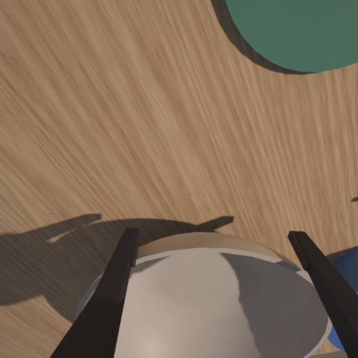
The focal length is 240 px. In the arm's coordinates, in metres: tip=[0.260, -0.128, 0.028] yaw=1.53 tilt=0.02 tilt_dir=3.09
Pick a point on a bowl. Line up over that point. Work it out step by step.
Bowl: at (217, 301)
Where the gripper would land: (209, 201)
Gap right in the picture ≈ 0.013 m
Gap up in the picture ≈ -0.097 m
Picture right, in the arm's axes = (cos(yaw), sin(yaw)) = (cos(1.53), sin(1.53)) = (0.041, 0.999)
Picture up, in the arm's axes = (-sin(yaw), cos(yaw)) = (-0.999, 0.041)
Move = gap right × picture right + gap up × picture up = 0.013 × (0.041, 0.999) + (-0.097) × (-0.999, 0.041) = (0.097, 0.009) m
Goal = tip + move = (0.260, -0.128) + (0.097, 0.009) = (0.357, -0.119) m
Length of the move = √(0.097² + 0.009²) = 0.097 m
Lined up already (within 0.02 m)? 0.097 ≥ 0.02, so no
